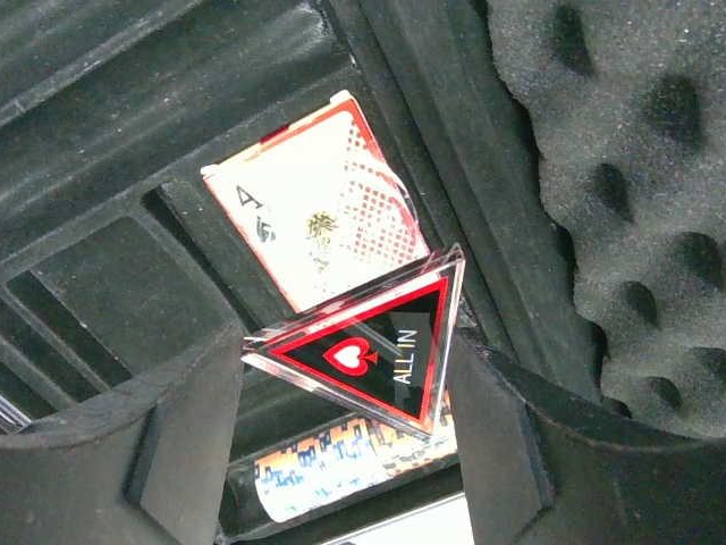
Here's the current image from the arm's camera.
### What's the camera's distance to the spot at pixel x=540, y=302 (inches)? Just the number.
7.3

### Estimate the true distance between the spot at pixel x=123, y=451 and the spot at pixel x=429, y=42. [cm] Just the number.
13.1

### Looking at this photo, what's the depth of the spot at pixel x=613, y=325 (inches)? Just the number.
7.7

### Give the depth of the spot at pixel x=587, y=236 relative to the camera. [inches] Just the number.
6.8

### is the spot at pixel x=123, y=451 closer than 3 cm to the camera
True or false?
False

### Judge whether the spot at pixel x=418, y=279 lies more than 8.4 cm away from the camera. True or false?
True

